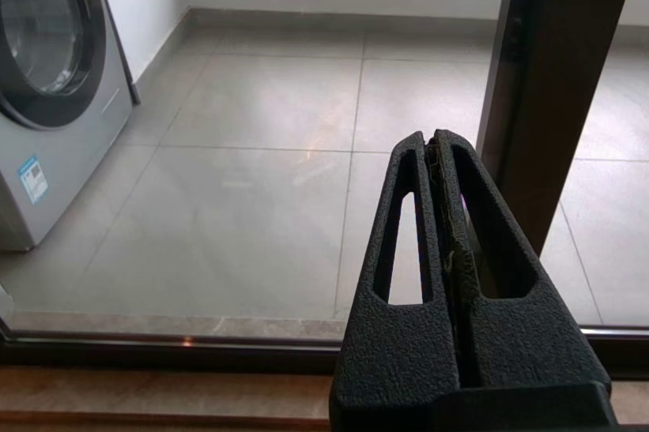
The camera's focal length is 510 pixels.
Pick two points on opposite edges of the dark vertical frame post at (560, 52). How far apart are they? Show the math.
True size ≈ 12.3 cm
Edge pixels: (497, 31), (602, 66)
Size in the image = √((602 − 497)² + (66 − 31)²) = 111 px
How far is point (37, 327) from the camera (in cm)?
109.7
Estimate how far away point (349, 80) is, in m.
1.89
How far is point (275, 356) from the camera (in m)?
1.03
